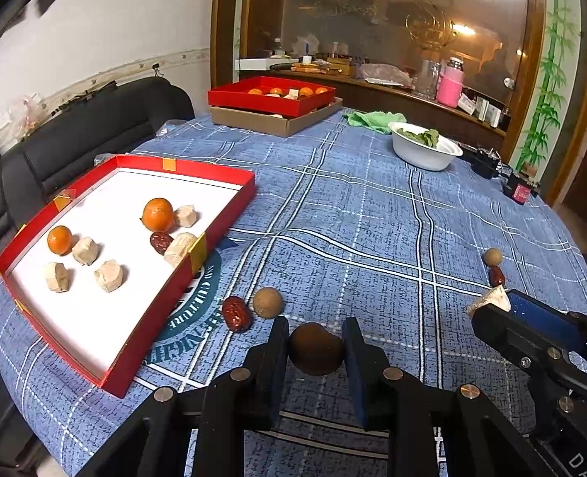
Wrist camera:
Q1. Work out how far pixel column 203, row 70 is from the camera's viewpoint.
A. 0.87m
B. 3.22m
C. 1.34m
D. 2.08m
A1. C. 1.34m

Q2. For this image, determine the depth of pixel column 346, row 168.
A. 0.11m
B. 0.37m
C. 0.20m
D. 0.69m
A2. B. 0.37m

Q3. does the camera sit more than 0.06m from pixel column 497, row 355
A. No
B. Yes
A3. B. Yes

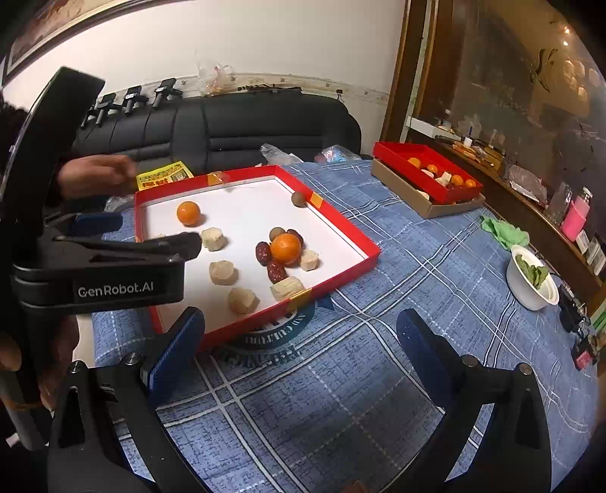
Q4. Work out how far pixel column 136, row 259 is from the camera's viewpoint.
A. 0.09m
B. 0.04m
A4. A. 0.09m

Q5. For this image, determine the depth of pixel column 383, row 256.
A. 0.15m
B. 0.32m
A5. B. 0.32m

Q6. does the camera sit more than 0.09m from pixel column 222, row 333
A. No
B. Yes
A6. B. Yes

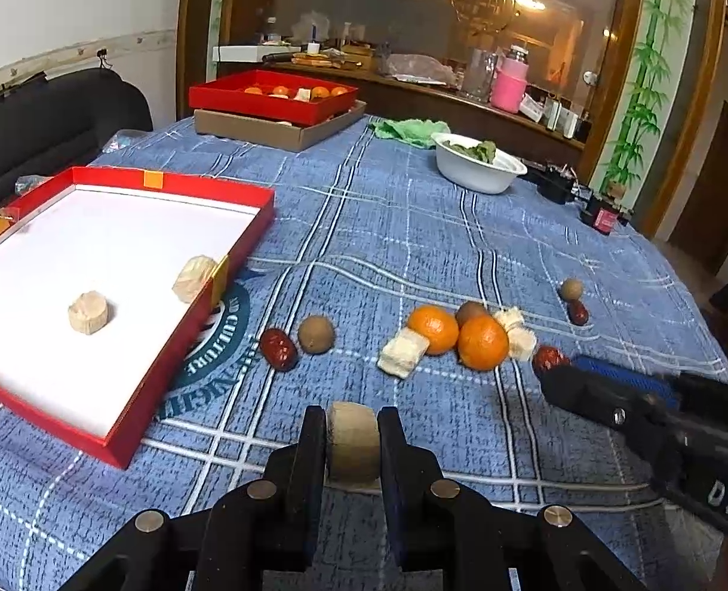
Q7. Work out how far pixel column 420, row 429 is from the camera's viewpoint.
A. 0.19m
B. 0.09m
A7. A. 0.19m

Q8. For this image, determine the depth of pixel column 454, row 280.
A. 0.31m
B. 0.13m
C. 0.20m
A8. A. 0.31m

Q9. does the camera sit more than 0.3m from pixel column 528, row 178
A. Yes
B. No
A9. A. Yes

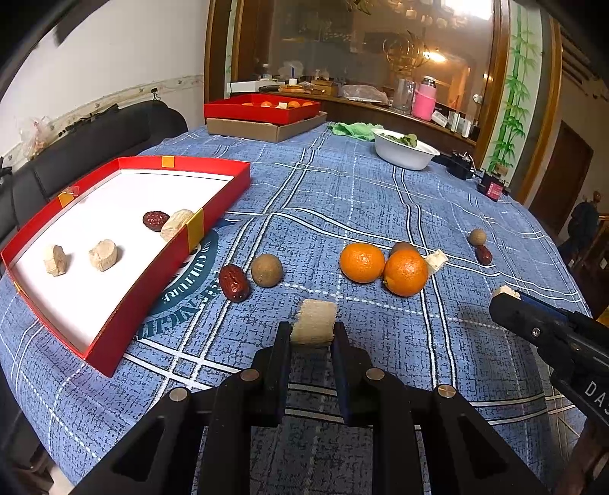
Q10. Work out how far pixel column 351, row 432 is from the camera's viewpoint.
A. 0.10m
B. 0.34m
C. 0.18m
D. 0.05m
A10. A. 0.10m

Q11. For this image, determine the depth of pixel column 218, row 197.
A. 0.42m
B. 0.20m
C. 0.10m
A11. B. 0.20m

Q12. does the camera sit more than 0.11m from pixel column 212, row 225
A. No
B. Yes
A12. B. Yes

